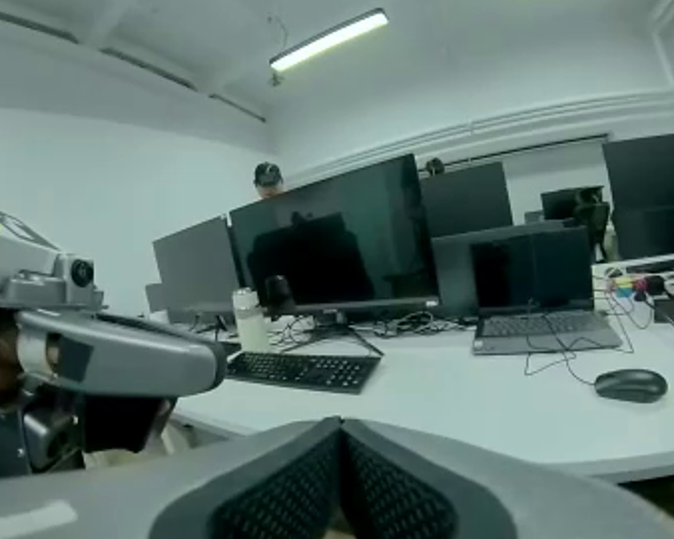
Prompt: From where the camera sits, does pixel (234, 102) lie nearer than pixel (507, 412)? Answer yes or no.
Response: No

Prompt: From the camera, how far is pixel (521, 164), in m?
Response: 3.05 meters

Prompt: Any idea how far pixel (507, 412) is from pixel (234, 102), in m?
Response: 4.37 meters

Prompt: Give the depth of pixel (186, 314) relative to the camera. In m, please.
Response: 1.28 meters

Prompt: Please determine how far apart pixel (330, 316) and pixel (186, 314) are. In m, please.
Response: 0.71 meters

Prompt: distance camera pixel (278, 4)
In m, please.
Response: 2.31 meters

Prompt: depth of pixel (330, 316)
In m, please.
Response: 1.03 meters

